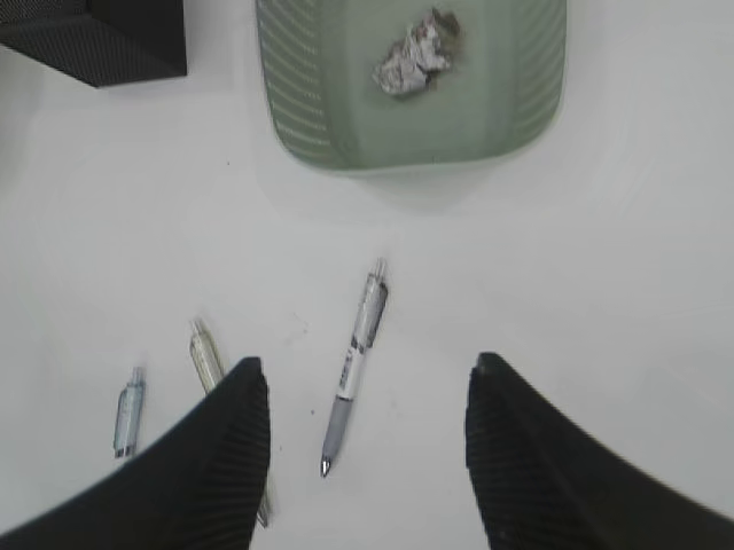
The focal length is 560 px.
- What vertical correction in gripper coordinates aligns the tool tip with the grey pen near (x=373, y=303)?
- Down 0.108 metres.
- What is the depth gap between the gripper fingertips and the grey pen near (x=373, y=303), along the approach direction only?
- 0.219 metres.
